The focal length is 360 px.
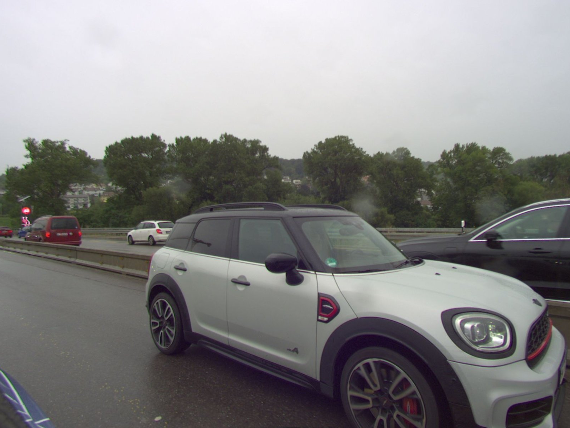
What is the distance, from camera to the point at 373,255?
385cm

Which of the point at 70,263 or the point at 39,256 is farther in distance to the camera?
the point at 39,256

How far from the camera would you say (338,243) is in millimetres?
4169

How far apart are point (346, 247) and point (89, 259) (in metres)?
10.4

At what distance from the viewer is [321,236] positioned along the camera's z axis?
4.23 metres

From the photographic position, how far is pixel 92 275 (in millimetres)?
9946

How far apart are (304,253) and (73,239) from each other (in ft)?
56.5

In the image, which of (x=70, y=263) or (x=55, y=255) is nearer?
(x=70, y=263)

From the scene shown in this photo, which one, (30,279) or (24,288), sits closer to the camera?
(24,288)

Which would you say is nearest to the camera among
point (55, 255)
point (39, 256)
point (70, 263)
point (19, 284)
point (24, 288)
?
point (24, 288)

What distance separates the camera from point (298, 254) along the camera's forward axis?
4618 millimetres

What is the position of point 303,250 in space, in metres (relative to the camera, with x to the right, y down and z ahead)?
(0.24, 0.44, 4.42)

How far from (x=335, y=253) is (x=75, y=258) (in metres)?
11.6

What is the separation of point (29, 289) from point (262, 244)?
21.7 ft

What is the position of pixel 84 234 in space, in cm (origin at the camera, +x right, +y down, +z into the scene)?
(-1023, 102, 1858)

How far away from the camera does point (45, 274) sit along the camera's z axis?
10.3 metres

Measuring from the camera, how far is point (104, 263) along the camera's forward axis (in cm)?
1077

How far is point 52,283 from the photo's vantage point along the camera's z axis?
29.1 ft

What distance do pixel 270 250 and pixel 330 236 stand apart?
80cm

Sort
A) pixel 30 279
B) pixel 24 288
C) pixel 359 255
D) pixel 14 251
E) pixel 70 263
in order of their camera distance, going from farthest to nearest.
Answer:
pixel 14 251 → pixel 70 263 → pixel 30 279 → pixel 24 288 → pixel 359 255

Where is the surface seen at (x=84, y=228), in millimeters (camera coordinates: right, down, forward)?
(-10265, 713, 18654)

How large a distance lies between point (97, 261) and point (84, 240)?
8594 mm

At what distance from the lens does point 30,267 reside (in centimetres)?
1251
